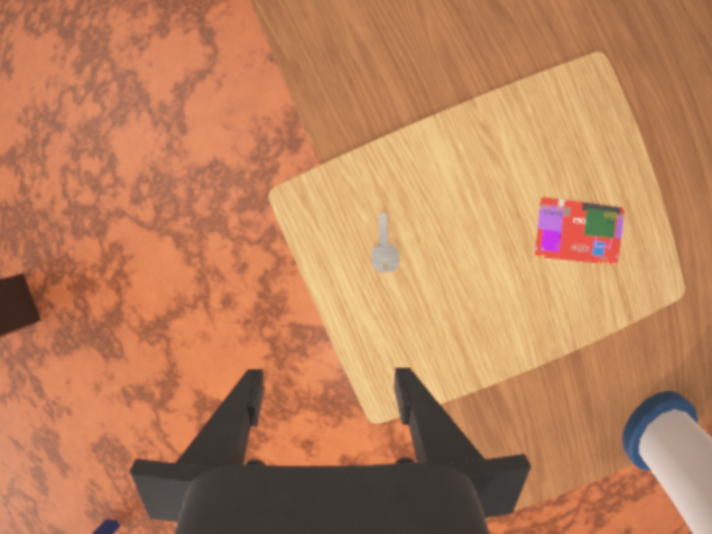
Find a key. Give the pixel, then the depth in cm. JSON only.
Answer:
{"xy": [384, 249], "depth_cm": 38.7}

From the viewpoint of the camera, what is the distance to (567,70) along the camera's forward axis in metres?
0.338

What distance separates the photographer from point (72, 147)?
1.294m

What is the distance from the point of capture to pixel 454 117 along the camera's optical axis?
1.186ft

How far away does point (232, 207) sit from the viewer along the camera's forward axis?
4.082 ft

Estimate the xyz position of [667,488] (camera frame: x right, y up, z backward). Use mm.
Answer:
(287, -204, -296)

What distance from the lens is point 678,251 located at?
1.154ft

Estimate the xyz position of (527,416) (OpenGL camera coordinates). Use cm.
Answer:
(17.3, -15.1, -40.2)

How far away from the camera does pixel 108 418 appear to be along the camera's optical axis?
1471mm

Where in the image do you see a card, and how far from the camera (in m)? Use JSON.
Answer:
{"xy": [578, 231], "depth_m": 0.361}

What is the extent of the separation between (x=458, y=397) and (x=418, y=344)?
70 millimetres

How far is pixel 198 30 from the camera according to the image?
1163 mm

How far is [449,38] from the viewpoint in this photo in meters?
0.351
